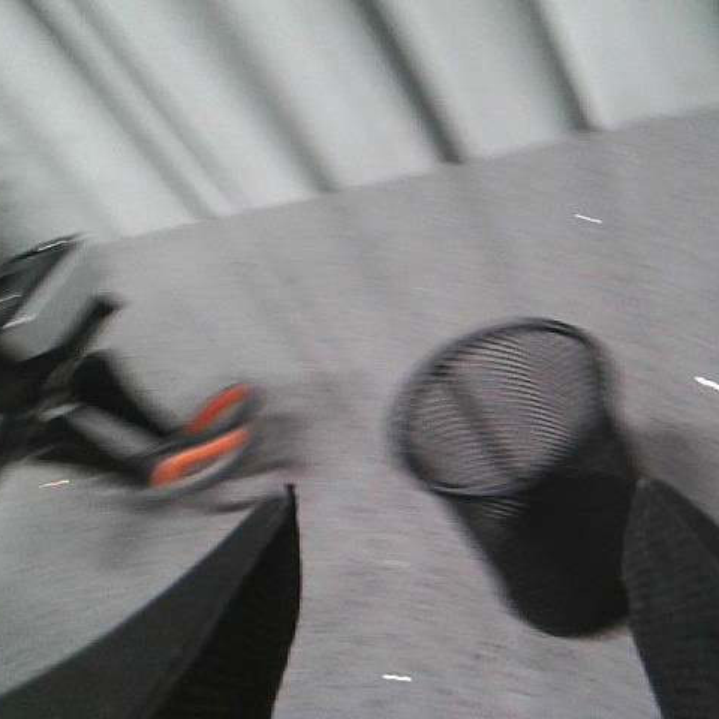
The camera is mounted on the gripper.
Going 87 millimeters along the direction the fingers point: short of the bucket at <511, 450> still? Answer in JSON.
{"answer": true}
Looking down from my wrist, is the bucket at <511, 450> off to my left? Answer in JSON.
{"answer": false}
